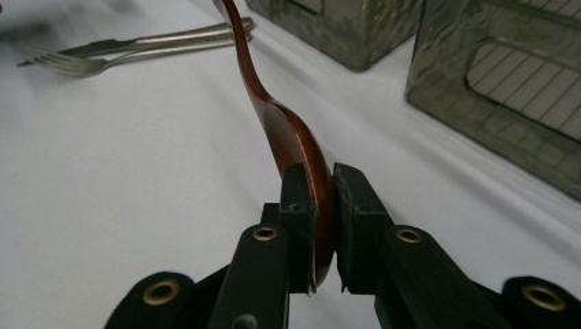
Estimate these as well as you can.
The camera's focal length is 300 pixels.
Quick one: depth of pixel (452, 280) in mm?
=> About 55 mm
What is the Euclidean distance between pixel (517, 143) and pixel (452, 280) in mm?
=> About 129 mm
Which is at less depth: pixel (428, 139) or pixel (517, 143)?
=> Pixel (517, 143)
